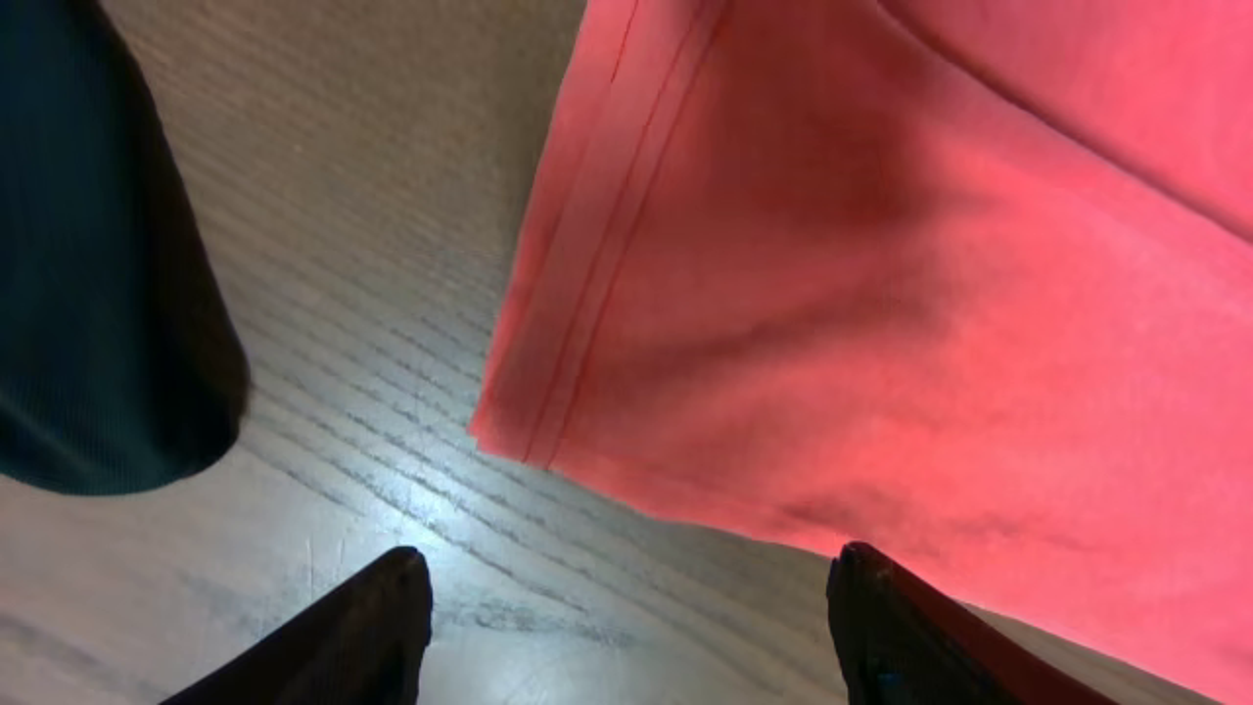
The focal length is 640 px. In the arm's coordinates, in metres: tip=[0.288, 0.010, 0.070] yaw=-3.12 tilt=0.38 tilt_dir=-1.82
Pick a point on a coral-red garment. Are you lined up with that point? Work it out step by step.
Coral-red garment: pixel (876, 320)
Going straight down, the gripper lands at: (595, 446)
Error right in the image ≈ 0.080 m
Error up in the image ≈ 0.035 m
Image right, in the arm's axes = (cos(yaw), sin(yaw)) = (cos(-3.12), sin(-3.12)) = (-1.000, -0.022)
Image up, in the arm's axes = (-sin(yaw), cos(yaw)) = (0.022, -1.000)
Move = error right × image right + error up × image up = 0.080 × (-1.000, -0.022) + 0.035 × (0.022, -1.000) = (-0.079, -0.037) m
New position = tip + move = (0.288, 0.010) + (-0.079, -0.037) = (0.209, -0.027) m
Length of the move = √((-0.079)² + (-0.037)²) = 0.087 m
Lined up (within 0.02 m)? 0.087 ≥ 0.02, so no
